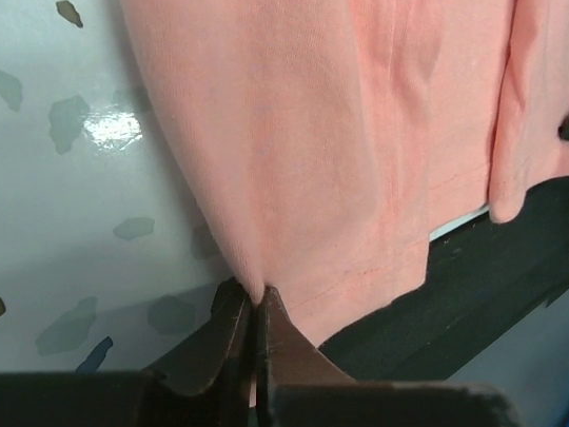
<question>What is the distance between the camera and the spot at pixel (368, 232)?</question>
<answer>16.7cm</answer>
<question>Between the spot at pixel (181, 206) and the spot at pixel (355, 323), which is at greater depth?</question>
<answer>The spot at pixel (355, 323)</answer>
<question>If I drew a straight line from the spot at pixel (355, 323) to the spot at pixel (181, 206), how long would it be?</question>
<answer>10.5cm</answer>
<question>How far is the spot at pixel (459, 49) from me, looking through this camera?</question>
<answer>17.0cm</answer>
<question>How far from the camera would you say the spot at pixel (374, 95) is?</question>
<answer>14.9cm</answer>
